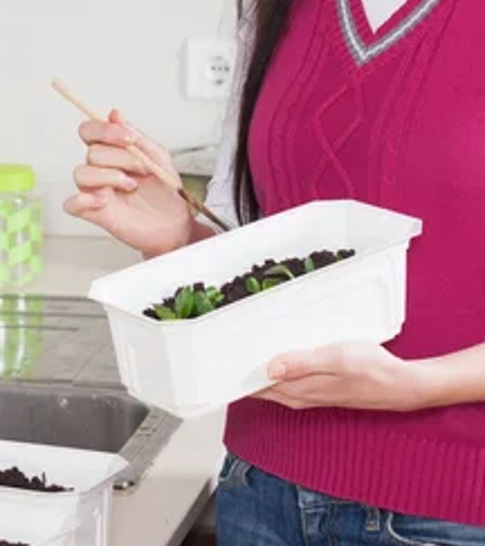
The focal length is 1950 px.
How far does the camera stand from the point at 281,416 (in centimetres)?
165

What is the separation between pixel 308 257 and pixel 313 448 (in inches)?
6.6

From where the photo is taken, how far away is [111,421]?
7.15ft

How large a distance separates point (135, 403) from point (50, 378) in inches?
4.8

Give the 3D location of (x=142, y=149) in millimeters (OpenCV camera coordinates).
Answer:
(-90, -111, 1749)

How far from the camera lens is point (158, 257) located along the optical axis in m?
1.61

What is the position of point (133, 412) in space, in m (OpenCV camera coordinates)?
(-0.12, 0.15, 2.16)

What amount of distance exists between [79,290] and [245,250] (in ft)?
3.23

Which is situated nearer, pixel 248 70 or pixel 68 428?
pixel 248 70

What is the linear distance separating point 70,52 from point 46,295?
1.55ft

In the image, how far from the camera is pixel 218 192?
184 centimetres

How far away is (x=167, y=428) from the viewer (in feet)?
6.77

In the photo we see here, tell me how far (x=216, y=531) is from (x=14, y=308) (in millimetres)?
765

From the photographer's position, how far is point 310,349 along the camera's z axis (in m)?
1.52

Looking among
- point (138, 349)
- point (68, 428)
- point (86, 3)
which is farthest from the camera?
point (86, 3)

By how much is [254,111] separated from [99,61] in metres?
1.14

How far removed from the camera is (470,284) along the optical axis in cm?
159

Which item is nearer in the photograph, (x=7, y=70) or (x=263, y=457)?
(x=263, y=457)

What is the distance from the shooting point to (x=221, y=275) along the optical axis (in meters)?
1.64

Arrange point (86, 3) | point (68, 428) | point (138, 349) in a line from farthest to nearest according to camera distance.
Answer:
point (86, 3) → point (68, 428) → point (138, 349)

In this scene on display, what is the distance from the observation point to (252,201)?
180 cm

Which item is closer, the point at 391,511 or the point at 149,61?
the point at 391,511

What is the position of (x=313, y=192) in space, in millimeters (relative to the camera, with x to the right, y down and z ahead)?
(61, -69, 1678)
